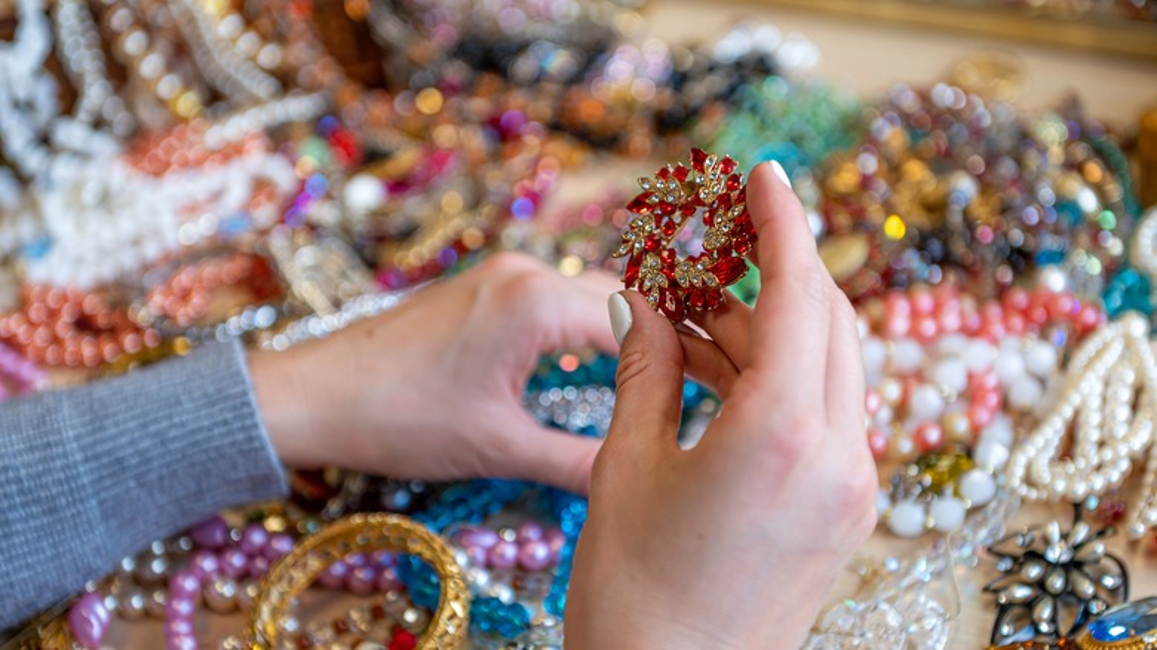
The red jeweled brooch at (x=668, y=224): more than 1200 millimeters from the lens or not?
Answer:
no
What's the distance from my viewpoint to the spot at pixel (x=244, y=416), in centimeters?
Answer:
approximately 56.9 centimeters
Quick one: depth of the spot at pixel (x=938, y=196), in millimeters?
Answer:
approximately 687 millimeters
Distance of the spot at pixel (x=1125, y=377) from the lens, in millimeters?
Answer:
approximately 572 millimeters
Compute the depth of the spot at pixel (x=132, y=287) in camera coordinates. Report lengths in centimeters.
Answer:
approximately 72.3 centimeters
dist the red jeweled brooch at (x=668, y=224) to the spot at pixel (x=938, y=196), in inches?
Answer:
approximately 9.1 inches
